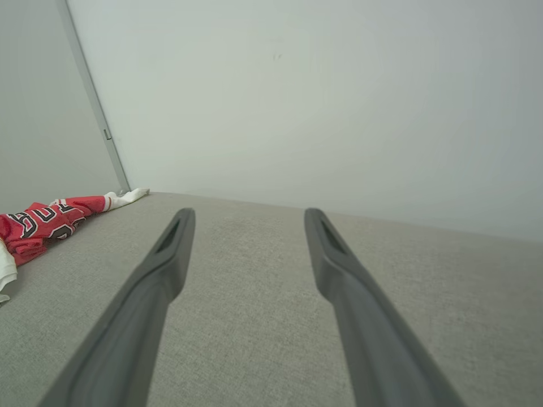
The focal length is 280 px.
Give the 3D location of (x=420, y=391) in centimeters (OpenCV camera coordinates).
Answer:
(2.8, 3.6, 5.4)

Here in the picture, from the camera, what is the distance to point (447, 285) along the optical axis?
28.4 cm

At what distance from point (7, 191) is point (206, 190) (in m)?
0.536

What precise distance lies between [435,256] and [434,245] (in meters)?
0.028

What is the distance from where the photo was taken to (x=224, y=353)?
230 millimetres

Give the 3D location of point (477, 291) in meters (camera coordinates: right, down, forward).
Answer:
(0.196, 0.084, 0.275)

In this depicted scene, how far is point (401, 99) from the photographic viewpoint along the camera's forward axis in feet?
1.655

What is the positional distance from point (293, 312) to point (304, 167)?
16.67 inches

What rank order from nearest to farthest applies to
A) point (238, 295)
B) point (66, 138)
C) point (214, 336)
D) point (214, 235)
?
point (214, 336), point (238, 295), point (214, 235), point (66, 138)

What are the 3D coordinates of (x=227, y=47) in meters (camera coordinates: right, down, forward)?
(-0.099, -0.349, 0.597)

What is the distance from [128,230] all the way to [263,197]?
36.3 cm

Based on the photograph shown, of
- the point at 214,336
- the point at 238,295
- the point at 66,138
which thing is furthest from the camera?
the point at 66,138

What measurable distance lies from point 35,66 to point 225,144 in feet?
1.892

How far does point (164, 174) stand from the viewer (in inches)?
33.94

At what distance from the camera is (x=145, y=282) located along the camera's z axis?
2.89 inches

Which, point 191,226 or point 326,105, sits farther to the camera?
point 326,105

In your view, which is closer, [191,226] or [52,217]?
[191,226]

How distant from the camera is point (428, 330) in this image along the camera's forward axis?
0.238 metres

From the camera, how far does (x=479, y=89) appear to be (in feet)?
1.489

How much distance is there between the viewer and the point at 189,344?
24.0 centimetres

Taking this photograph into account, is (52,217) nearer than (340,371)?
No

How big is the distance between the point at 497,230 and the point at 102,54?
1.068 metres

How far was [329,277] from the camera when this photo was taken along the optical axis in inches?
3.21
